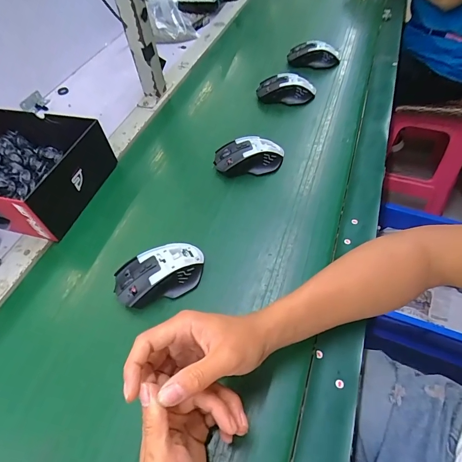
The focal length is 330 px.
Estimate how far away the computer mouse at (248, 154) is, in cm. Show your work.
Edges: (214, 158), (284, 154)
Real span ≈ 11.6 cm
Apparent span = √((284 − 214)² + (158 − 154)²) = 70 px
Distance from the camera = focal length × real span / apparent span = 330 × 11.6 / 70 = 54.7 cm
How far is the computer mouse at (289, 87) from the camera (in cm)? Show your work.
Edges: (256, 89), (315, 89)
Real span ≈ 11.9 cm
Apparent span = 315 − 256 = 59 px
Distance from the camera = focal length × real span / apparent span = 330 × 11.9 / 59 = 66.6 cm
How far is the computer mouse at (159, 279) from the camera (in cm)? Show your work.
Edges: (114, 287), (204, 262)
Real span ≈ 12.1 cm
Apparent span = √((204 − 114)² + (287 − 262)²) = 93 px
Distance from the camera = focal length × real span / apparent span = 330 × 12.1 / 93 = 42.9 cm
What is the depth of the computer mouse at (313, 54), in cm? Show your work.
Edges: (287, 54), (339, 54)
Real span ≈ 11.6 cm
Apparent span = 339 − 287 = 52 px
Distance from the camera = focal length × real span / apparent span = 330 × 11.6 / 52 = 73.6 cm
